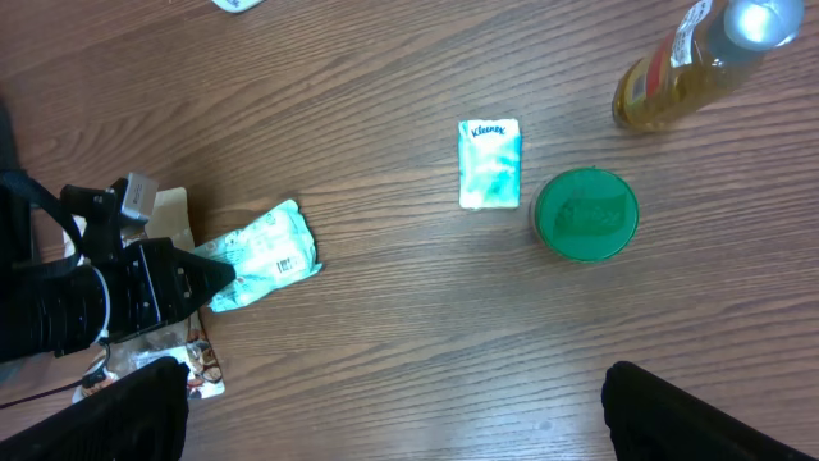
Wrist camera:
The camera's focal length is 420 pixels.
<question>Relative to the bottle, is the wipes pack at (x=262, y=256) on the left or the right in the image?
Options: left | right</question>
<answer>left</answer>
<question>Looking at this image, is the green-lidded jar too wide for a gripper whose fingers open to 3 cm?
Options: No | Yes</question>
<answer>Yes</answer>
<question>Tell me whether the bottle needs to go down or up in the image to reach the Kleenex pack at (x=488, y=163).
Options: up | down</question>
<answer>down</answer>
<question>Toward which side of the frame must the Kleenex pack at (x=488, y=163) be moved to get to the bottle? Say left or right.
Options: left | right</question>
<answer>right</answer>
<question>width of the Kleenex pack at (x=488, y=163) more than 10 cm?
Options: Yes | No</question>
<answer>No</answer>
